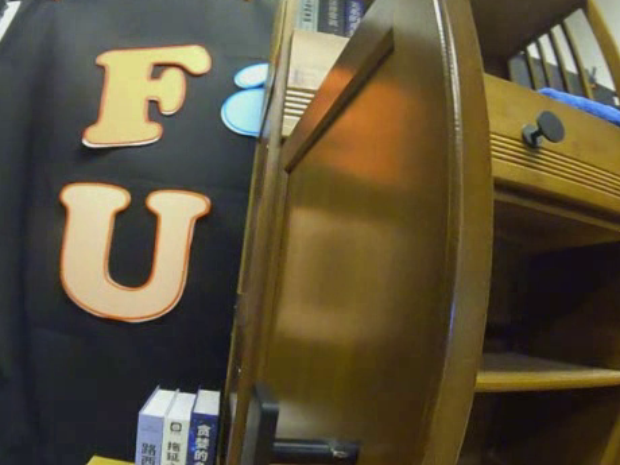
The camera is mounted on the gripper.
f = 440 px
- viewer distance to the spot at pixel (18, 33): 76.3 cm
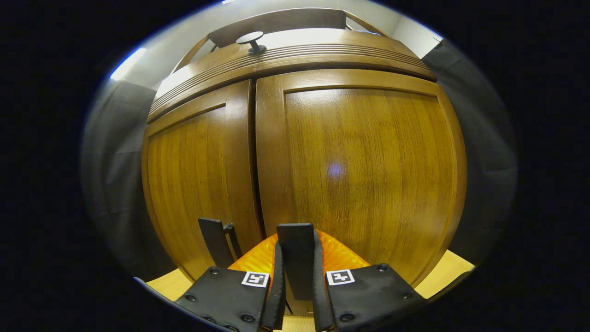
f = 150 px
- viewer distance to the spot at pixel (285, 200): 14.7 cm
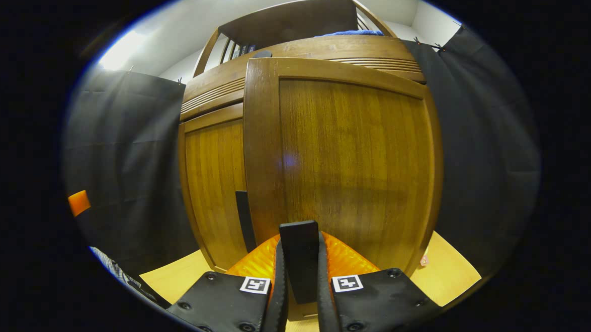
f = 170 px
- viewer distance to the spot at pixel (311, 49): 24.2 cm
